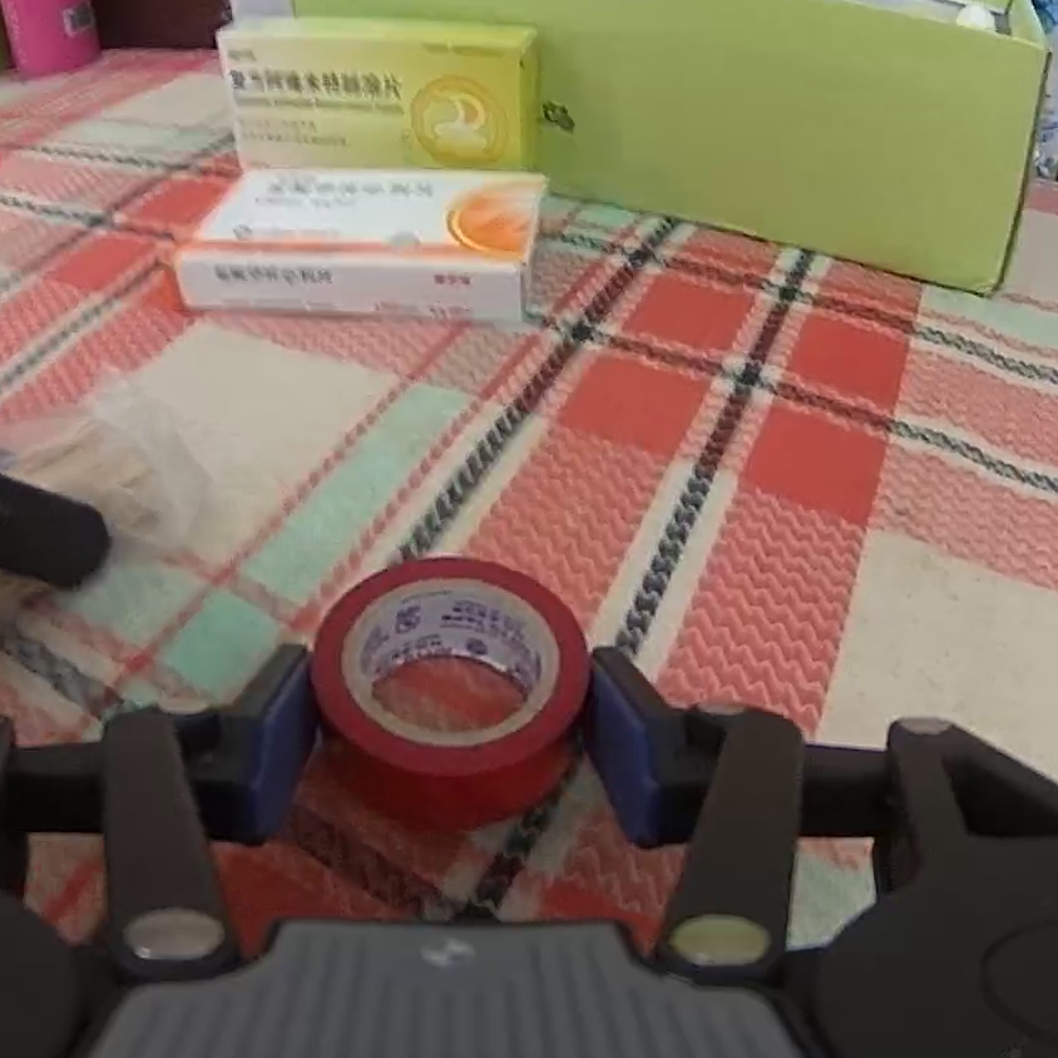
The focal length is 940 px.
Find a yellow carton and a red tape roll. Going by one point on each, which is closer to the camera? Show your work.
Yellow carton: pixel (320, 89), depth ≈ 32.3 cm
Red tape roll: pixel (474, 611), depth ≈ 14.8 cm
Compare the depths: 14.8 < 32.3
Closer: red tape roll
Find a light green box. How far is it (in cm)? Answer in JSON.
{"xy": [856, 123], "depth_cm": 26.3}
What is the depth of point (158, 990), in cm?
5.0
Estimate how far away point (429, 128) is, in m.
0.318
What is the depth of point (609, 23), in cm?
28.5
